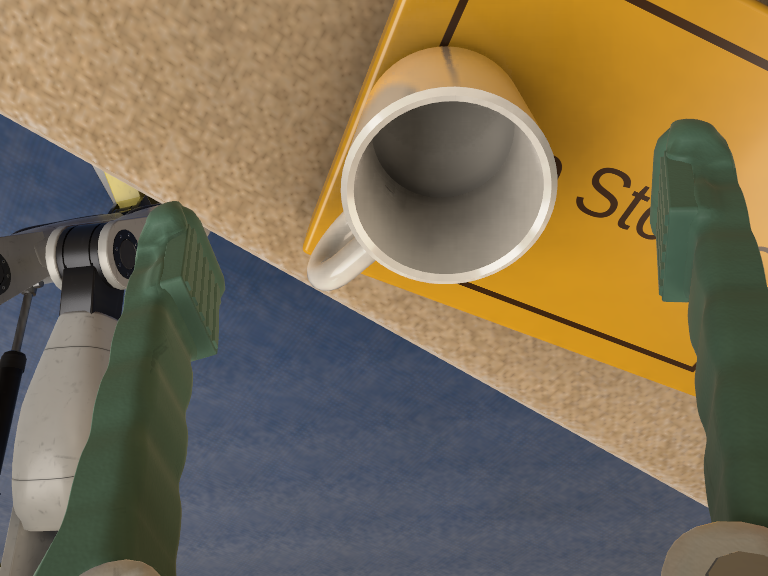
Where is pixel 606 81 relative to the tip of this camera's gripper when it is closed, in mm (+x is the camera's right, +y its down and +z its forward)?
(71, -54, 48)

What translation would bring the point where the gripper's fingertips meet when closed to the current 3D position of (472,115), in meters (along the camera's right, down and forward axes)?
(0.023, -0.043, 0.051)

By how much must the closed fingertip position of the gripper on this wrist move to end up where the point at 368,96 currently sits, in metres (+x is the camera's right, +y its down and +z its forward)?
(-0.016, -0.049, 0.048)

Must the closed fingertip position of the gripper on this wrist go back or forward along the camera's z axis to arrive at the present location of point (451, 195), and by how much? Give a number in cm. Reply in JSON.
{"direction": "forward", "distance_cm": 7.0}

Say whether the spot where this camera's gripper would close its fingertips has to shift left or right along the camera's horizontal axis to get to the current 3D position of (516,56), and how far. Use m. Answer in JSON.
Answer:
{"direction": "right", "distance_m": 0.038}

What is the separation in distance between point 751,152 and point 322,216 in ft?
0.566

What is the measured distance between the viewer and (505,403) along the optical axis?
1634 mm

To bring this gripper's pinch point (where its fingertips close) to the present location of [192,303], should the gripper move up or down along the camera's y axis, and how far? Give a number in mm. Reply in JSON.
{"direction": "down", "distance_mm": 26}

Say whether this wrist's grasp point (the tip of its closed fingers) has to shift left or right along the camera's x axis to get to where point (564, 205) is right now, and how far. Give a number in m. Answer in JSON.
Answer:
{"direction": "right", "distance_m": 0.065}

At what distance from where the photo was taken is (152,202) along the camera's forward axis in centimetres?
131.4

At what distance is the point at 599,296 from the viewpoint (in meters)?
0.277

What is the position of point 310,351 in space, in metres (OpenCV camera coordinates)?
(-0.190, 0.164, 1.564)

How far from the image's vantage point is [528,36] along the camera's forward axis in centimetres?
21.6

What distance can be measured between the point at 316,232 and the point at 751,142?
177 millimetres

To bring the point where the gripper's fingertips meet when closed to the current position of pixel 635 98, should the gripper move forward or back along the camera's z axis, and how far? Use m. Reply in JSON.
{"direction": "forward", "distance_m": 0.051}

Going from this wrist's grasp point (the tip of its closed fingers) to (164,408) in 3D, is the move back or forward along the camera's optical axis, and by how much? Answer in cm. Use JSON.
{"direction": "back", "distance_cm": 5.5}

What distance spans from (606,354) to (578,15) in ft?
0.520

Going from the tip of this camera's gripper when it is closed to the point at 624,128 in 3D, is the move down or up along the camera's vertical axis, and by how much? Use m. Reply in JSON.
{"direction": "up", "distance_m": 0.039}

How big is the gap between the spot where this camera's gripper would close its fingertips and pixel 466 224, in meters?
0.054

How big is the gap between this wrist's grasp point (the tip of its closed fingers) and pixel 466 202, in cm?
6.8
